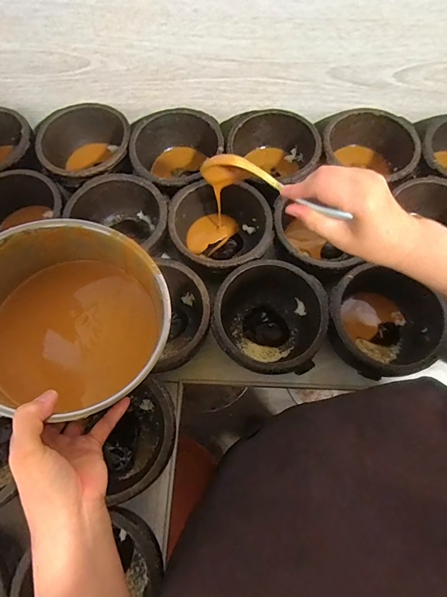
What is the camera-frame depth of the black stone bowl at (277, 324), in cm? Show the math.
Edges: (211, 317), (328, 317)
Physical span across the line of sight ~ 15.8 cm
Span in pixels = 328 - 211 = 117 px
Focal length ~ 370 px
Distance = focal length * physical span / span in pixels = 370 * 15.8 / 117 = 50.0 cm
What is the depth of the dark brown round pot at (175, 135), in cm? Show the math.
Edges: (128, 148), (224, 148)
Physical span across the line of sight ~ 15.5 cm
Span in pixels = 224 - 128 = 96 px
Distance = focal length * physical span / span in pixels = 370 * 15.5 / 96 = 59.7 cm
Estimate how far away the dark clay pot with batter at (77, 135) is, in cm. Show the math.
Edges: (34, 145), (128, 145)
Physical span across the line of sight ~ 15.2 cm
Span in pixels = 128 - 34 = 94 px
Distance = focal length * physical span / span in pixels = 370 * 15.2 / 94 = 59.8 cm
